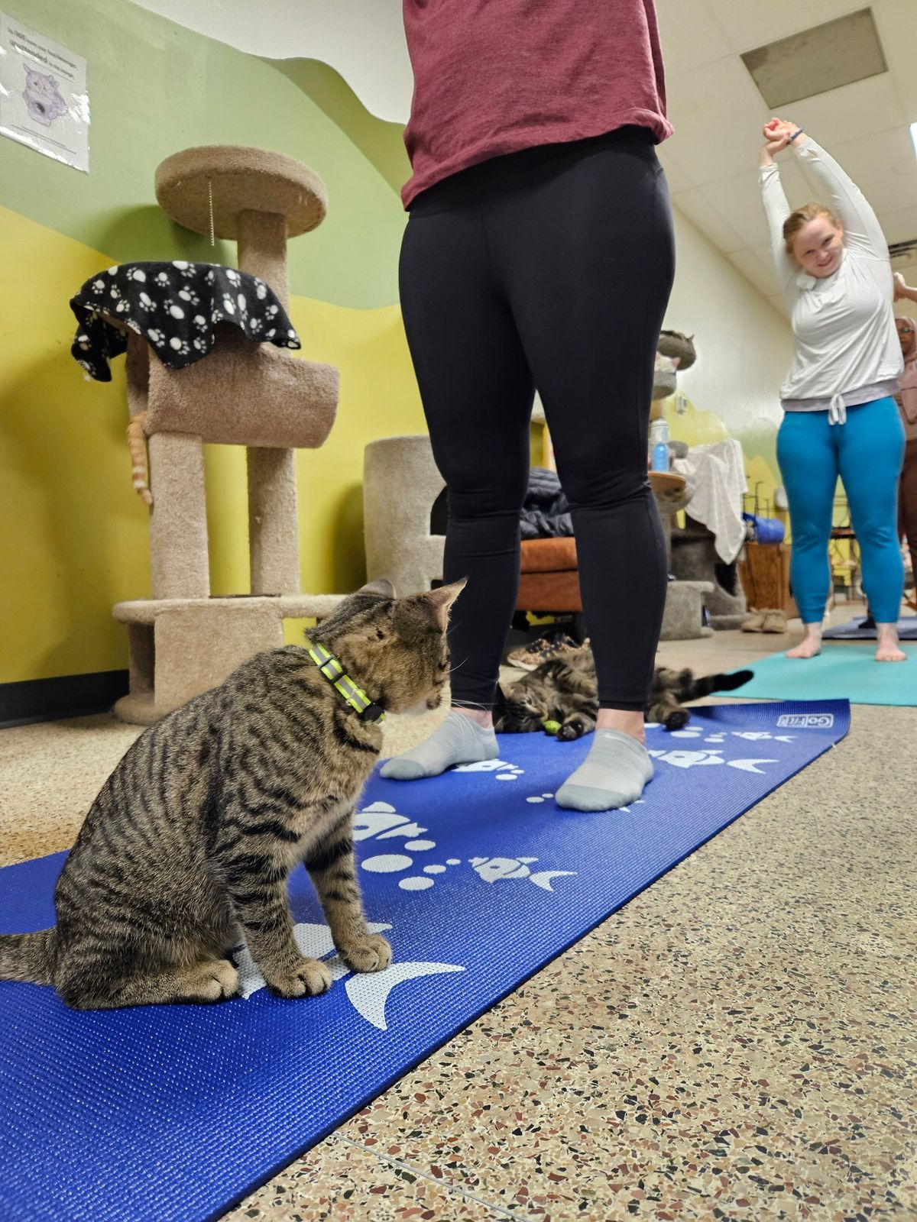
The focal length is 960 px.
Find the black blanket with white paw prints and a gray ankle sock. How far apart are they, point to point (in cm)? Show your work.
Black blanket with white paw prints: pixel (173, 313), depth ~ 200.8 cm
Gray ankle sock: pixel (444, 749), depth ~ 158.0 cm
Offset in the image plane ~ 102.3 cm
Depth offset = 200.8 - 158.0 = 42.8 cm
Distance = sqrt(offset in the image plane**2 + depth offset**2) = sqrt(102.3**2 + 42.8**2) = 110.9 cm
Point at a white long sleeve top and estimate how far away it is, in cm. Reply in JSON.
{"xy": [837, 299], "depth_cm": 279.2}
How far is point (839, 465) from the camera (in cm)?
291.3
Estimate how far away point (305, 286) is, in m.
2.960
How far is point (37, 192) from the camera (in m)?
2.230
